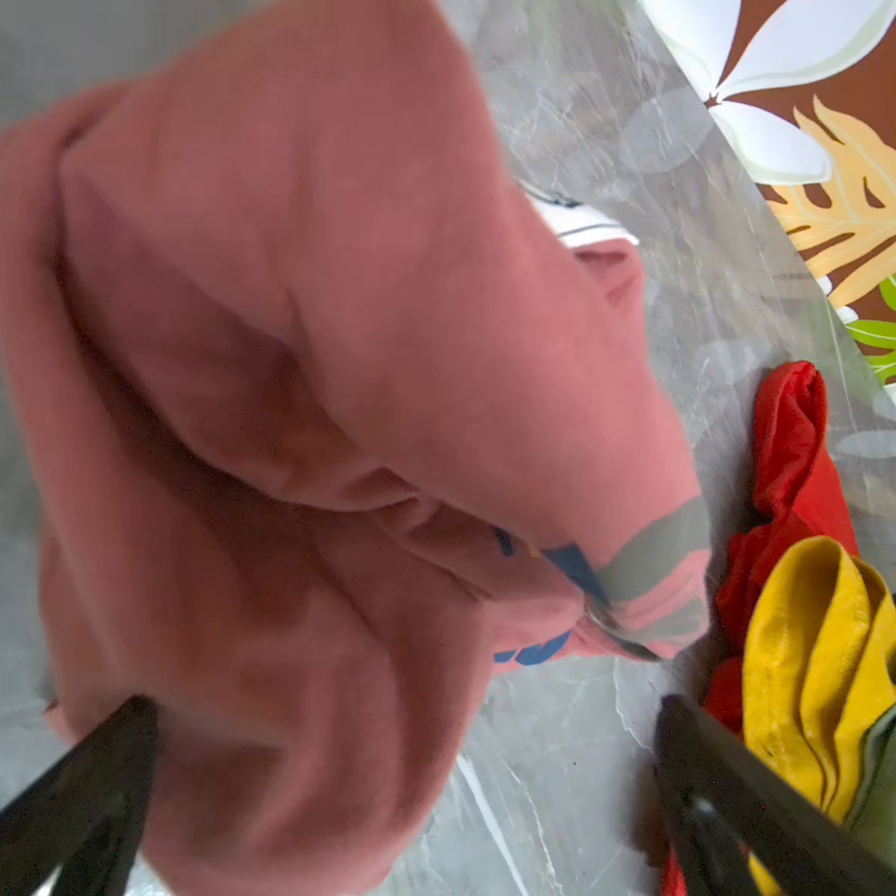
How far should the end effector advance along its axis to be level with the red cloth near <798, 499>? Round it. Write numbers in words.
Nineteen centimetres.
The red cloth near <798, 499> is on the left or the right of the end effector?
Right.
